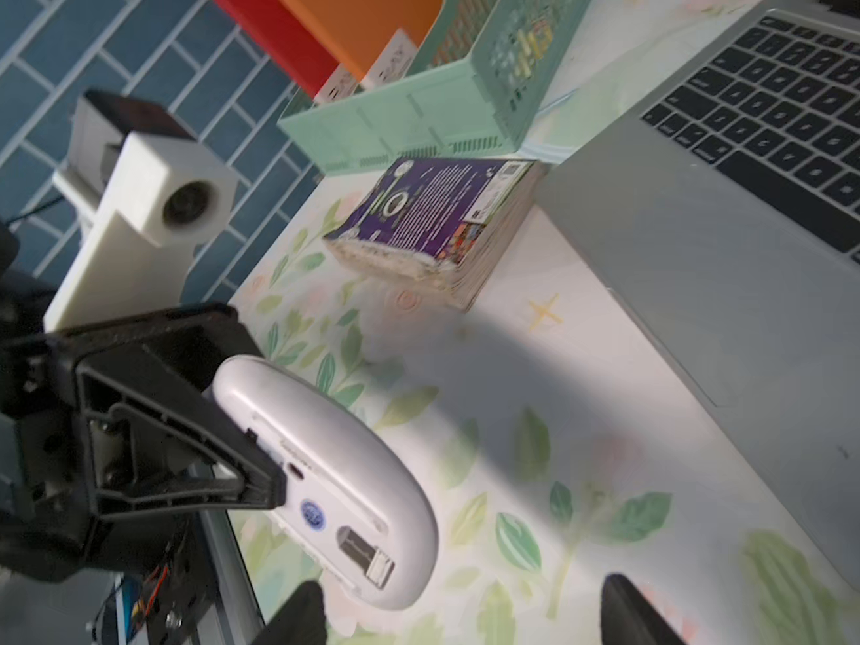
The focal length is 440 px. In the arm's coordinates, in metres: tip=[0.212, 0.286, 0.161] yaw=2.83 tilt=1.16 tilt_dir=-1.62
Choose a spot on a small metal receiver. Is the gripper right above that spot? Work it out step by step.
Small metal receiver: at (380, 571)
Where the gripper would land: (626, 643)
Offset right in the picture ≈ -0.050 m
Offset up in the picture ≈ 0.013 m
Picture right, in the arm's axes = (cos(yaw), sin(yaw)) = (cos(2.83), sin(2.83)) = (-0.952, 0.307)
Picture up, in the arm's axes = (-sin(yaw), cos(yaw)) = (-0.307, -0.952)
Move = offset right × picture right + offset up × picture up = -0.050 × (-0.952, 0.307) + 0.013 × (-0.307, -0.952) = (0.044, -0.028) m
New position = tip + move = (0.212, 0.286) + (0.044, -0.028) = (0.256, 0.258) m
Length of the move = √(0.044² + (-0.028)²) = 0.052 m
Lined up (within 0.02 m)? 0.052 ≥ 0.02, so no
